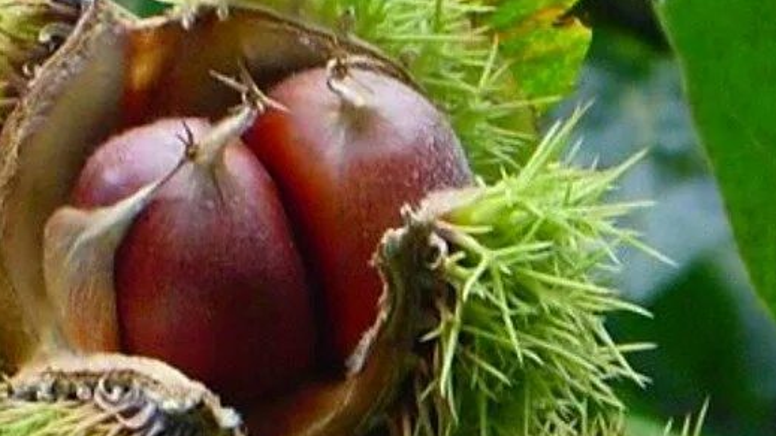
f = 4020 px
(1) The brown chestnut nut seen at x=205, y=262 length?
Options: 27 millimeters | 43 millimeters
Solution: 27 millimeters
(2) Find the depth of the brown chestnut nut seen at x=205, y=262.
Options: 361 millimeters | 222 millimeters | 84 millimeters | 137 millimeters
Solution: 361 millimeters
